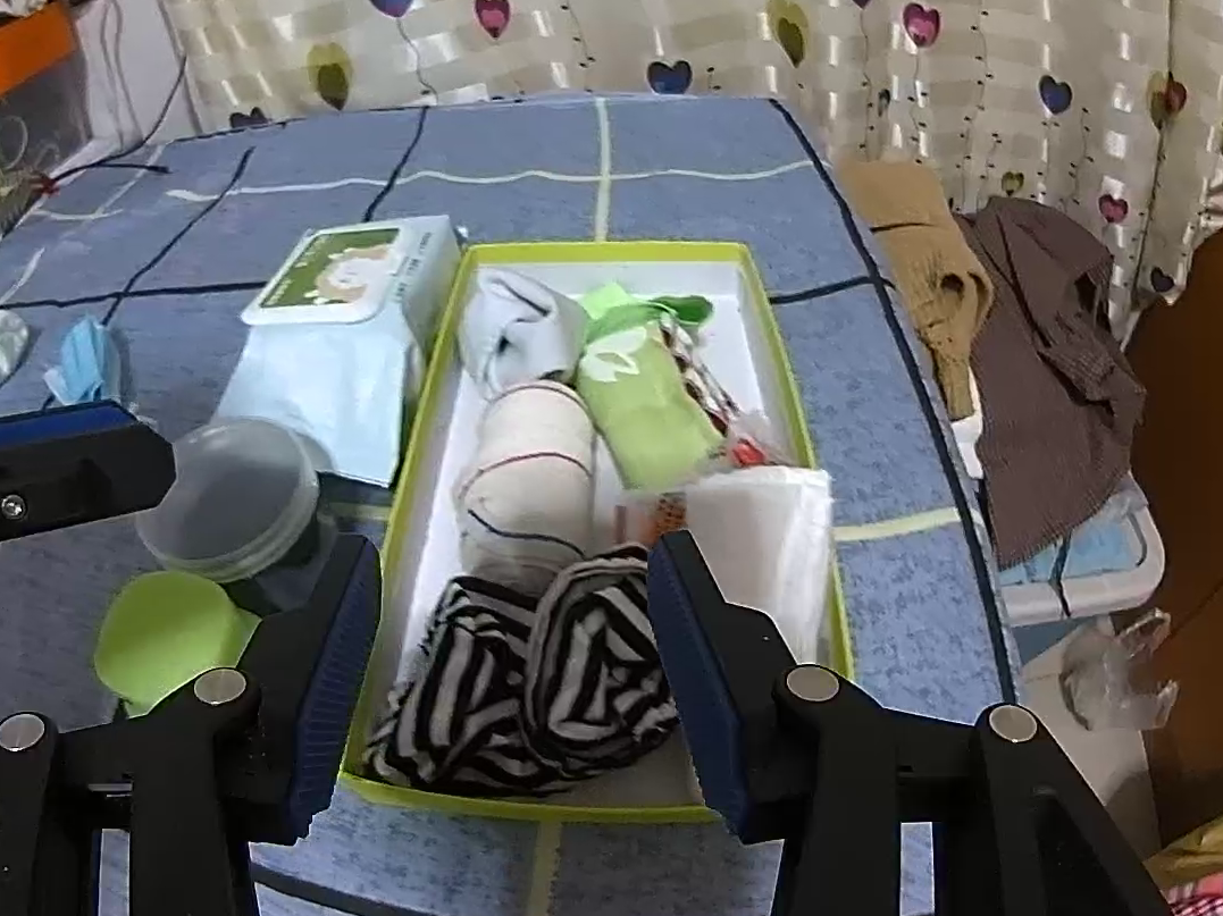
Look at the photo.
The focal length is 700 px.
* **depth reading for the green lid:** 7.5 inches.
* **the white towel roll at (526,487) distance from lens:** 9.4 inches.
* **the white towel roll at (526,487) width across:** 1.9 inches.
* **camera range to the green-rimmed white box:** 13.7 inches.
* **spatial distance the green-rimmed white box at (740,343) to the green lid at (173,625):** 11.5 inches.
